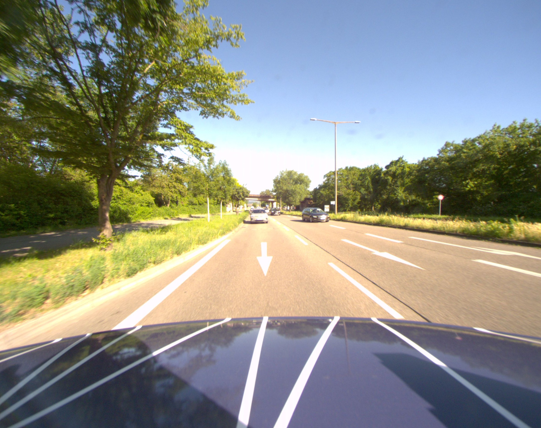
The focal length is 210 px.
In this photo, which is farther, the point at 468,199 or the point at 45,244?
the point at 468,199

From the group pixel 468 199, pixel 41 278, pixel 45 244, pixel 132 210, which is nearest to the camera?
pixel 41 278

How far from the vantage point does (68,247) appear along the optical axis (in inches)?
334

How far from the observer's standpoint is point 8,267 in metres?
5.29

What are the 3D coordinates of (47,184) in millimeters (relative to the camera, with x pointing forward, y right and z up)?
(11838, -12897, 1680)

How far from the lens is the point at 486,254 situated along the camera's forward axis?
816 centimetres

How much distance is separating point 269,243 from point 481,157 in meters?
29.3

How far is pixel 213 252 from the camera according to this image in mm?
8500

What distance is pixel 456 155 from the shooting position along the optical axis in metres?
30.8

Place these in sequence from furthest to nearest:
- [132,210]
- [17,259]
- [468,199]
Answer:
[468,199] > [132,210] > [17,259]

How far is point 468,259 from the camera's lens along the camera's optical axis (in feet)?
24.5

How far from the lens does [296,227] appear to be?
20.9 meters

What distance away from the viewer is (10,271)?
5126mm

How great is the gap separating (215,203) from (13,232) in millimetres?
37991

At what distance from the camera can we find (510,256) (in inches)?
306

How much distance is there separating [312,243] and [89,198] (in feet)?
55.0

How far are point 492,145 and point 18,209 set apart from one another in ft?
145

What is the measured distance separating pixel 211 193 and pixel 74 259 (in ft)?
46.6

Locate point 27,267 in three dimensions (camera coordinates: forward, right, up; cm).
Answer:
(547, -649, -141)

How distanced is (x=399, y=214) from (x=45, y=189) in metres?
49.9

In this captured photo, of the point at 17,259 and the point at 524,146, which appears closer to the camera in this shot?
the point at 17,259

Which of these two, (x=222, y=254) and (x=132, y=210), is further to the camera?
(x=132, y=210)

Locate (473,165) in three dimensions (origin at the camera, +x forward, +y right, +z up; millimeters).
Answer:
(25668, 24186, 5780)
